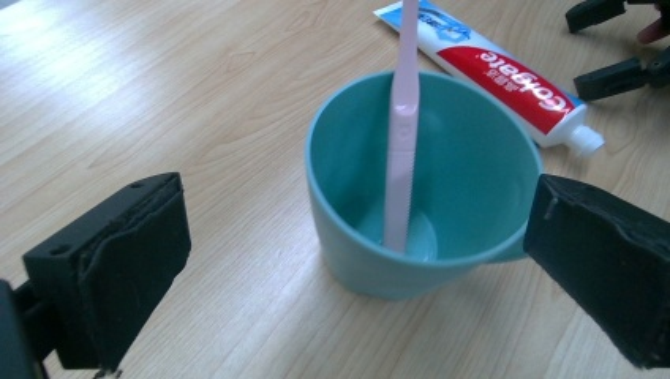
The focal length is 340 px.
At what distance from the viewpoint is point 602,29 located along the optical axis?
1.080ft

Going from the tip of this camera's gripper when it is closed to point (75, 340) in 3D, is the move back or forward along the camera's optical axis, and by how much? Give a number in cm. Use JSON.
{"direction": "back", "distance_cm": 5.8}

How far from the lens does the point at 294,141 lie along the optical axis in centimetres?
24.8

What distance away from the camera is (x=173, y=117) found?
253 mm

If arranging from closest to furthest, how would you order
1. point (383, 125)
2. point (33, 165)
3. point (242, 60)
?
point (383, 125) < point (33, 165) < point (242, 60)

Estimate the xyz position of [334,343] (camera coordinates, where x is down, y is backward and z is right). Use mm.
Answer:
(84, -186, 1)

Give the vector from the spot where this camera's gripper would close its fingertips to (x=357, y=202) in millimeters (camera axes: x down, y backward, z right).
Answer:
(2, -103, 5)

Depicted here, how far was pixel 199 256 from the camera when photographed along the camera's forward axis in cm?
20.5

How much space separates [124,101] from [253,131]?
0.104 m

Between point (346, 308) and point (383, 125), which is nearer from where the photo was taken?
point (383, 125)

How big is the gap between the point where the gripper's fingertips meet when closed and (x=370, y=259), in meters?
0.017

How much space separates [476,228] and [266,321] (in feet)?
0.402

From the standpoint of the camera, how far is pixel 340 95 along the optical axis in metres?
0.143

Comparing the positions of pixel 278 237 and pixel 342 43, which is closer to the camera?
pixel 278 237

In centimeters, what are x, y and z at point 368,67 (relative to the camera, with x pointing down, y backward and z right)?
(-10.3, -28.9, 3.0)

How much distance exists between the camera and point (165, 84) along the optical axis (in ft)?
0.879

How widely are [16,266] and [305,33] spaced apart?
0.871 ft

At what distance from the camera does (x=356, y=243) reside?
0.109m

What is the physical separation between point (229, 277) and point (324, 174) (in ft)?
0.291

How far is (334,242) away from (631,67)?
0.870ft

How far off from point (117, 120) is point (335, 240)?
213 millimetres

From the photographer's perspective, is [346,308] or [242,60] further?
[242,60]

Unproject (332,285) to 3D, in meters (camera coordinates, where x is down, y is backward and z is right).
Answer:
(0.057, -0.201, 0.000)

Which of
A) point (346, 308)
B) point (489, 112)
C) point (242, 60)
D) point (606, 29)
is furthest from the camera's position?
point (606, 29)

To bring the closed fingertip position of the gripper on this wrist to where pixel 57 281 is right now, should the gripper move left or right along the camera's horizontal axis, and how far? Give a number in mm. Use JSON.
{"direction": "left", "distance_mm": 52}

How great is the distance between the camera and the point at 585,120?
0.269m

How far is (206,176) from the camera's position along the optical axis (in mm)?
231
